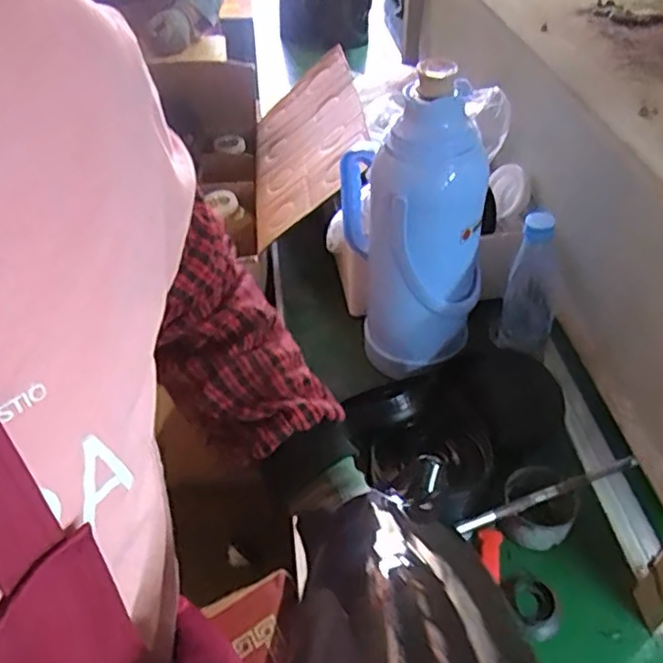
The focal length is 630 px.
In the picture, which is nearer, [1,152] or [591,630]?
[1,152]

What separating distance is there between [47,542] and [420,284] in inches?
20.74

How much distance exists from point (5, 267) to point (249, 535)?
4.136 ft

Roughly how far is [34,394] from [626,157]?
576 millimetres

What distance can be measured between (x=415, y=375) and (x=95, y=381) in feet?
1.904

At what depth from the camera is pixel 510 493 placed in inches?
25.90

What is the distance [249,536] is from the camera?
1.379m

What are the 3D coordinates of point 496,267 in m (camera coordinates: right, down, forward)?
(0.228, -0.089, 0.868)

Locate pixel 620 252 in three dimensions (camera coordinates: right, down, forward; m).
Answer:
(0.304, -0.083, 0.658)

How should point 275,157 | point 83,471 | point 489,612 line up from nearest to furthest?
1. point 83,471
2. point 489,612
3. point 275,157

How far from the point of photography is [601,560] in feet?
2.150

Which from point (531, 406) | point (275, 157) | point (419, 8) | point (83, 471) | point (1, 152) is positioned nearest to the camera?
point (1, 152)

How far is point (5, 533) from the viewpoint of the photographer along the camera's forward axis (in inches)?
8.45

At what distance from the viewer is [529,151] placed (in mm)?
843

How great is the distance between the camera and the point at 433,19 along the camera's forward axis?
119.7 cm

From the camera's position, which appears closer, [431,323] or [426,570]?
[426,570]

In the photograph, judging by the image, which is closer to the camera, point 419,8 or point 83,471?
point 83,471

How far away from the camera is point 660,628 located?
1.963ft

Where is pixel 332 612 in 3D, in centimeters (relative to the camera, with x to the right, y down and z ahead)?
(0.1, 15.5, 34.6)

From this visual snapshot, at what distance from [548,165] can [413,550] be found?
2.030 ft

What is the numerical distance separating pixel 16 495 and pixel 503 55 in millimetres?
877

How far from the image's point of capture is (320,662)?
12.77 inches

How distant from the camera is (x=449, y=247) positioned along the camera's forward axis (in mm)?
687
